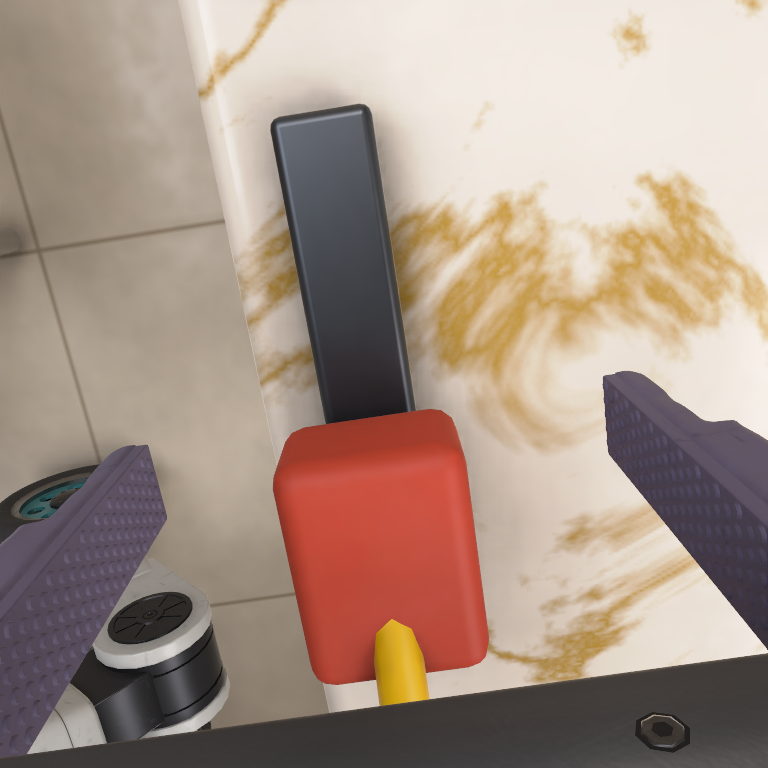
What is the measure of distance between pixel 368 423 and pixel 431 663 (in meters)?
0.080

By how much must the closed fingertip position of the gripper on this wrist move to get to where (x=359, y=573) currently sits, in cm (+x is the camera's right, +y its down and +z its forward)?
(-0.6, 4.0, 1.6)

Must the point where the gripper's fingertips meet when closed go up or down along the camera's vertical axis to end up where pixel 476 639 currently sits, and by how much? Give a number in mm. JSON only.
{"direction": "down", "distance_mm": 63}

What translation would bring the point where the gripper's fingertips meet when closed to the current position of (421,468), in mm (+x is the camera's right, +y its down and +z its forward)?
(12, 7, 7)

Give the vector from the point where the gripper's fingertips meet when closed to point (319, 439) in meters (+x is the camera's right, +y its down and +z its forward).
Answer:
(-0.020, 0.000, 0.029)

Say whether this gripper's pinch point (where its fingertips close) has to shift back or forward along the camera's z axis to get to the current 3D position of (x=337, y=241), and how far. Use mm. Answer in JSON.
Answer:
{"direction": "forward", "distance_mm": 45}

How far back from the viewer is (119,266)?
40.51 inches

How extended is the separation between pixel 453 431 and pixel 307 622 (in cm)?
7.6

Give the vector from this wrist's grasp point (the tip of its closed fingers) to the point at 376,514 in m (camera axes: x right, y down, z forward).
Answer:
(-0.001, 0.021, 0.010)

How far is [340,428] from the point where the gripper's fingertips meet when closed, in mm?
38

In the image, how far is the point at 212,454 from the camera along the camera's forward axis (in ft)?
3.649

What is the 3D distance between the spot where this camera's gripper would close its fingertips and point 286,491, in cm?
3.2

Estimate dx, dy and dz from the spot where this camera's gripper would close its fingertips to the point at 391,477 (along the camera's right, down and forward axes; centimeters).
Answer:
(0.4, 0.9, 0.7)

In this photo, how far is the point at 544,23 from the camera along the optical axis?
0.251 m

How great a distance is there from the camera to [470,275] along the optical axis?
0.907 ft

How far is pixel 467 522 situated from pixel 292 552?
2.14 inches

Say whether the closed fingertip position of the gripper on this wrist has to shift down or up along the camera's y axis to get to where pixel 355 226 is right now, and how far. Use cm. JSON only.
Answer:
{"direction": "up", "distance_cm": 7.3}

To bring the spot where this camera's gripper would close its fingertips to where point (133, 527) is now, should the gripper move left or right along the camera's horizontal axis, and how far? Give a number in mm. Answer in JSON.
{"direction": "left", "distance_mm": 63}

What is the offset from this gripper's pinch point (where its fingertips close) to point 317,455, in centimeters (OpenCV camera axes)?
(-1.9, 0.4, 1.5)

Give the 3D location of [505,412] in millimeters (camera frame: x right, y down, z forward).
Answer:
(49, 11, 292)
